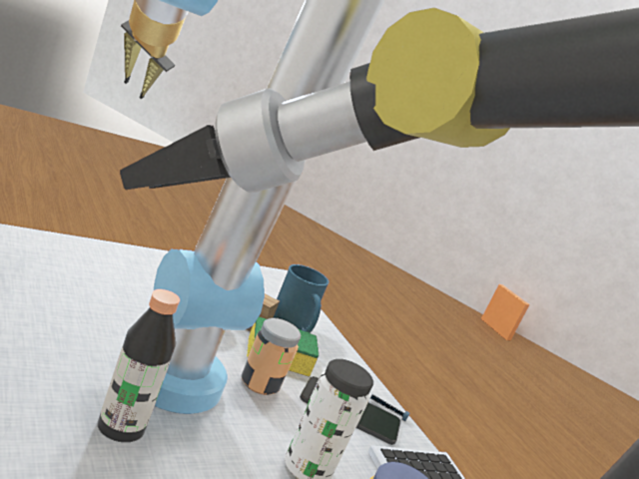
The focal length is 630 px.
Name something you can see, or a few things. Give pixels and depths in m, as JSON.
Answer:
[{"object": "bolt", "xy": [390, 407], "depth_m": 0.978}, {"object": "jar", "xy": [328, 420], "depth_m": 0.722}, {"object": "mug", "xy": [302, 297], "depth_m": 1.053}]

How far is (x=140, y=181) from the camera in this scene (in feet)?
1.809

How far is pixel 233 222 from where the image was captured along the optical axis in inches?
28.17

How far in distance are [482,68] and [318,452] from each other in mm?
491

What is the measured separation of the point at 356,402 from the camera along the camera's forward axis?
71.7cm

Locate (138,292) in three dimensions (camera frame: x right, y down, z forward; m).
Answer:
(-0.296, 0.087, 1.029)

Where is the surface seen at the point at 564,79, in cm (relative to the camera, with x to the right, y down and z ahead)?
(14.7, -9.6, 37.7)

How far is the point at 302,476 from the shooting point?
2.447 feet

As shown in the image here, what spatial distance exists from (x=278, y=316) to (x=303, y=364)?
12.3 centimetres

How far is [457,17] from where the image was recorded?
0.435 m

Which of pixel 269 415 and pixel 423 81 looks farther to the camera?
pixel 269 415

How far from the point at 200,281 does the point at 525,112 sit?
0.443 metres

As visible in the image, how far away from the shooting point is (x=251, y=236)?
0.724 meters

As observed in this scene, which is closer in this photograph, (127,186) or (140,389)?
(127,186)

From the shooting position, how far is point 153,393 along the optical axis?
27.25 inches

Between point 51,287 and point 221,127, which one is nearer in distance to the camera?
point 221,127

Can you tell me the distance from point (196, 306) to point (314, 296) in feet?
1.114

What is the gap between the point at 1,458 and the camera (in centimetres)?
61.7
